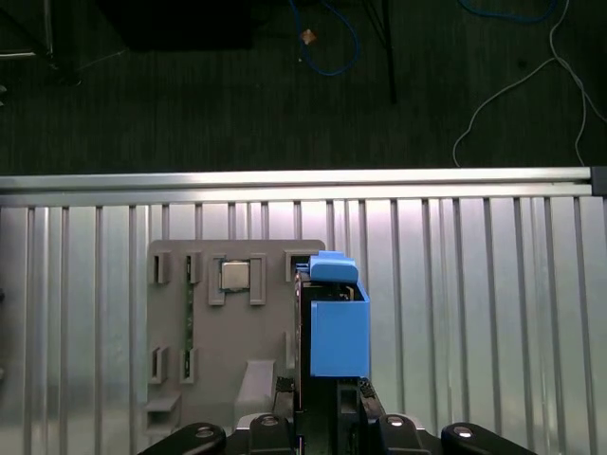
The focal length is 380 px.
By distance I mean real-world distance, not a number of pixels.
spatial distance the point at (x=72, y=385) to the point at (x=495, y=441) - 47.5 centimeters
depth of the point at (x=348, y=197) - 46.0 centimeters
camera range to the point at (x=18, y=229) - 43.6 centimeters
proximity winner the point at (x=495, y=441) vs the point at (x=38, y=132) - the point at (x=495, y=441)
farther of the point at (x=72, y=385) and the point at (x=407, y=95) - the point at (x=407, y=95)
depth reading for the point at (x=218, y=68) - 127.6 centimeters
